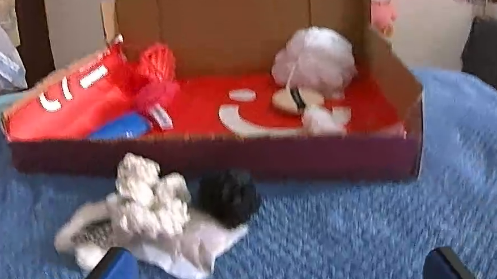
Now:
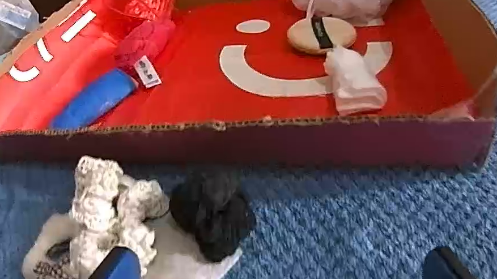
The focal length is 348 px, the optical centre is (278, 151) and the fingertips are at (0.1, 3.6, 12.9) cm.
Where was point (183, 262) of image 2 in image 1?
[207, 226]
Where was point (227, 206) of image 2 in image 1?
[244, 188]
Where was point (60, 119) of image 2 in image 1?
[94, 136]
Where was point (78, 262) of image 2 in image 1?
[131, 220]
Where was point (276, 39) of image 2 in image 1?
[262, 103]
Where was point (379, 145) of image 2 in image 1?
[343, 156]
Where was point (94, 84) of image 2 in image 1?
[114, 121]
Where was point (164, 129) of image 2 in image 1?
[198, 138]
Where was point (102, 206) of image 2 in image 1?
[144, 187]
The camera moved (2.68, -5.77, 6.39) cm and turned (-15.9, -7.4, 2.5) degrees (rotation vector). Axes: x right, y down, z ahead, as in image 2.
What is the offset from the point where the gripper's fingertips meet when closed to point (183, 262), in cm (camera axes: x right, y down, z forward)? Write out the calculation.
Match in image 1: (207, 226)
Lens distortion: small
With the camera's turn undone = (207, 226) rotated by (15.9, 7.4, -2.5) degrees = (255, 130)
Parallax in y = 130 − 262 = -132 px
Pixels from centre = 130 − 151 = -21 px
Depth = (focal length × move down − pixels from centre × move ahead) / parallax = (348 × (-5.77) − (-21) × 6.39) / (-132) = (-2007.96 − (-134.19)) / (-132) = -1873.77 / (-132) = 14.2 cm
Right of the camera ≈ -4.1 cm
Down from the camera ≈ 4.8 cm
Offset = (right, down, depth) − fingertips = (-4.1, 4.8, 14.2) − (0.1, 3.6, 12.9) = (-4.2, 1.2, 1.3) cm
Would closing now pinch that exact spot? maybe
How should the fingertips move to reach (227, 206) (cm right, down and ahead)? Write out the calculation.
Match in image 1: (244, 188)
Lens distortion: small
With the camera's turn undone = (244, 188) rotated by (15.9, 7.4, -2.5) degrees = (289, 91)
Parallax in y = 91 − 206 = -115 px
Pixels from centre = 91 − 151 = -60 px
Depth = (focal length × move down − pixels from centre × move ahead) / parallax = (348 × (-5.77) − (-60) × 6.39) / (-115) = (-2007.96 − (-383.4)) / (-115) = -1624.56 / (-115) = 14.1 cm
Right of the camera = (x − centre x) × depth / focal length = (227 − 278) × 14.1 / 348 = -2.1 cm
Down from the camera = (y − centre y) × depth / focal length = (206 − 151) × 14.1 / 348 = 2.2 cm
Offset = (right, down, depth) − fingertips = (-2.1, 2.2, 14.1) − (0.1, 3.6, 12.9) = (-2.2, -1.4, 1.2) cm
Would closing now pinch that exact spot? no
